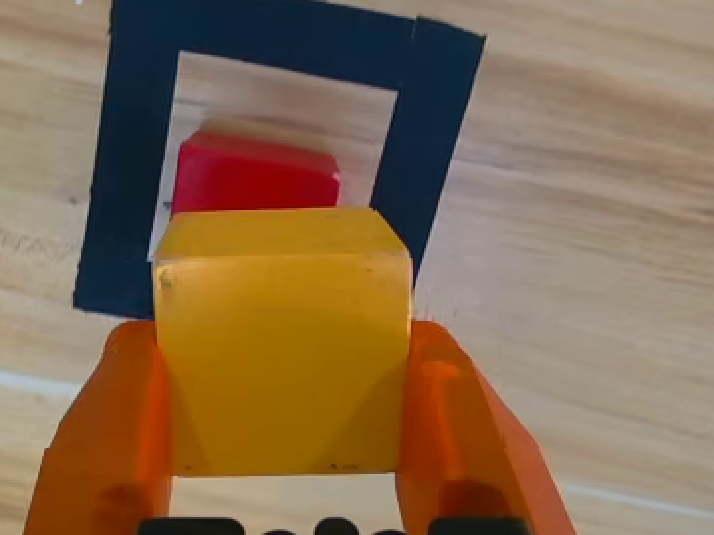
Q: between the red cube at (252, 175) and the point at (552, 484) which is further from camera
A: the red cube at (252, 175)
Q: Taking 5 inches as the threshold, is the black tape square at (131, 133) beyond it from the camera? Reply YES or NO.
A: YES
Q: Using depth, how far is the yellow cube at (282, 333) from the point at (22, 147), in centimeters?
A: 13.6 centimeters
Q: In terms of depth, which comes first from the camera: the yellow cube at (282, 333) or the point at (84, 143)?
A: the yellow cube at (282, 333)
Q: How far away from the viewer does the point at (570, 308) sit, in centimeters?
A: 24.8 centimeters
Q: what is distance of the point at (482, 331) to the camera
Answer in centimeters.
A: 24.8 centimeters
